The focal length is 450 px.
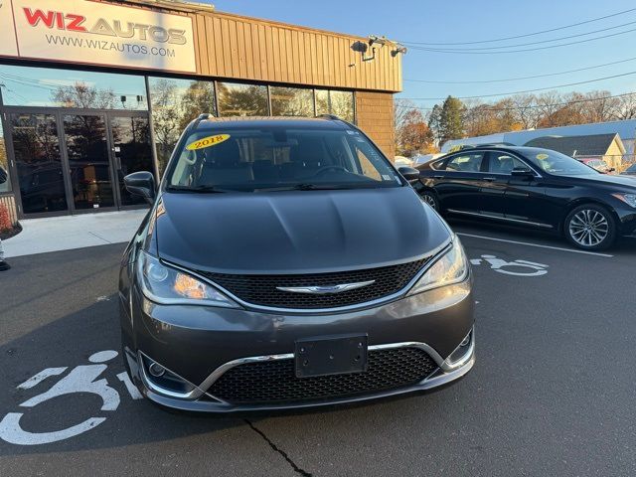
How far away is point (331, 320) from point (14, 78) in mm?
10677

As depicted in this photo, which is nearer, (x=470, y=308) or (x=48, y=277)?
(x=470, y=308)

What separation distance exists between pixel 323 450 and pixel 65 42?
1056 centimetres

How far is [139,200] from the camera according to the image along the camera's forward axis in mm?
11523

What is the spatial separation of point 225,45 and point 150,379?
11.3 m

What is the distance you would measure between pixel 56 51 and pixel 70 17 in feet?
2.62

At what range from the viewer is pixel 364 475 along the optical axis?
2041mm

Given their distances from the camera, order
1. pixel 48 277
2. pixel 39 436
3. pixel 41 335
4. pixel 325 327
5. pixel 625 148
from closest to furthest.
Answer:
pixel 325 327, pixel 39 436, pixel 41 335, pixel 48 277, pixel 625 148

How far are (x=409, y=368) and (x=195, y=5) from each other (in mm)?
11541

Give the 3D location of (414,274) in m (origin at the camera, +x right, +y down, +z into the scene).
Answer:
(0.47, 0.18, 2.16)

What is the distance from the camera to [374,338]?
6.57 ft

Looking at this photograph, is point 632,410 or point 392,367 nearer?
point 392,367

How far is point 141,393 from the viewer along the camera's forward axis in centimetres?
214

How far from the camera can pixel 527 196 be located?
7.03 m

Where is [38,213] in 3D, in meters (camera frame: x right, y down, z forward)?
(-6.31, -0.57, 10.08)

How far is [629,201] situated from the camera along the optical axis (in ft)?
19.9

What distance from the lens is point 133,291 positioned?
2203mm

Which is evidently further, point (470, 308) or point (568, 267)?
point (568, 267)

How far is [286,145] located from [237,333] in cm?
197

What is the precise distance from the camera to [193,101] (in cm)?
1175

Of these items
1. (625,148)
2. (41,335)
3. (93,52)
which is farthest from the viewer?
(625,148)

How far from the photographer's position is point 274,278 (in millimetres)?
2004

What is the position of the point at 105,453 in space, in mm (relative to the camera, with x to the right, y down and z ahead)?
(-1053, 1068, 2219)
